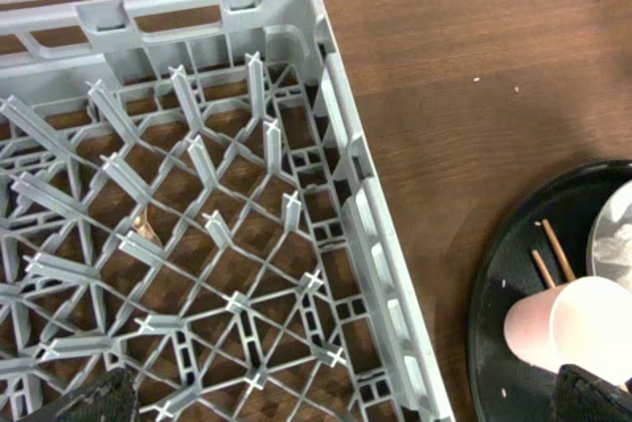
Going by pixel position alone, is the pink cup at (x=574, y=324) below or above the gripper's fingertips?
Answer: above
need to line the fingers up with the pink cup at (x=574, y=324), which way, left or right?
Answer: right
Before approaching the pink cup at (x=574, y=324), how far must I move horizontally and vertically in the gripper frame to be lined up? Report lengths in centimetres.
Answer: right: 16 cm, down: 11 cm
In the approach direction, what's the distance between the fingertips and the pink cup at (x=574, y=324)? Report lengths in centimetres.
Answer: 17 cm
